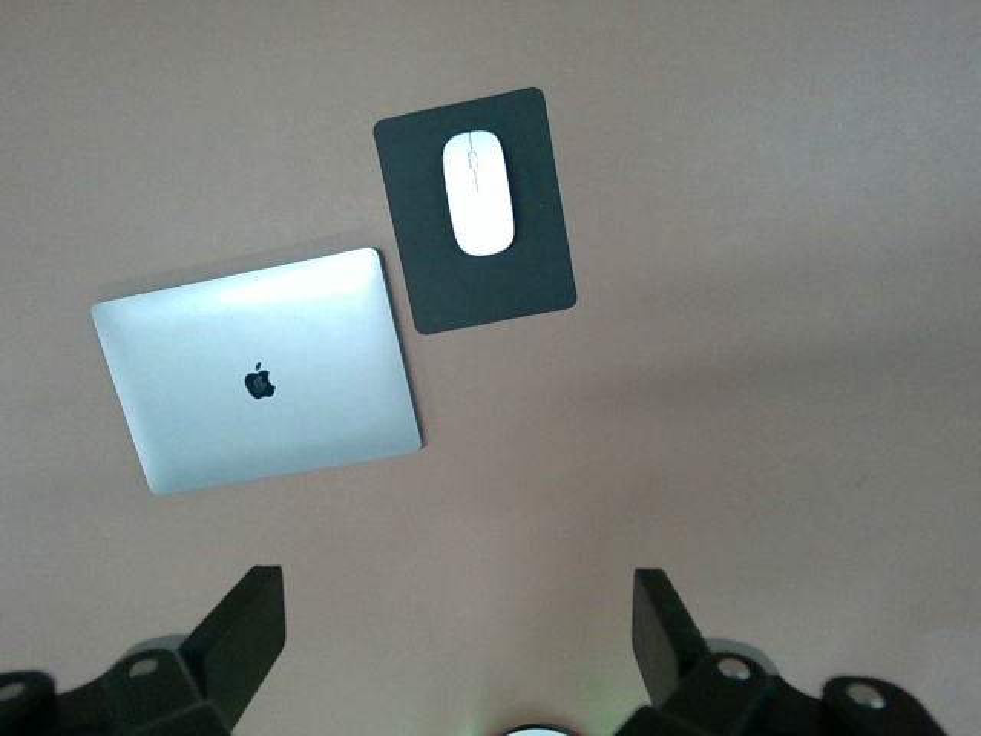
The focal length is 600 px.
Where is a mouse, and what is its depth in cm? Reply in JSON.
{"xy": [475, 169], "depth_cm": 54.8}
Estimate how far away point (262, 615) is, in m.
0.14
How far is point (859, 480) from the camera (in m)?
0.62
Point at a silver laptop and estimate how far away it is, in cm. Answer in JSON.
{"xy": [261, 374], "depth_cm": 60.9}
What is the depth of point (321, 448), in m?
0.62
